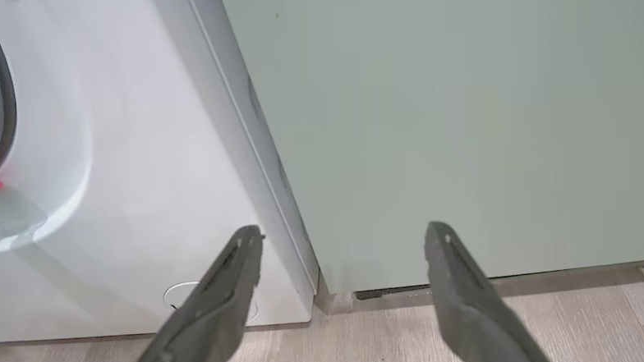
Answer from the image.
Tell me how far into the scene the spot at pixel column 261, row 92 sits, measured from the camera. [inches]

11.4

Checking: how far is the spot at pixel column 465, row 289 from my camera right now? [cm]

8.0

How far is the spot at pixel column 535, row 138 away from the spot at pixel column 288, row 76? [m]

0.201

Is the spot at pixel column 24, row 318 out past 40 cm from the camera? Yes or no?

yes

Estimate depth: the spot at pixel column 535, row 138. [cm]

31.0

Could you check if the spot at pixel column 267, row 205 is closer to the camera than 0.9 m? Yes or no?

yes

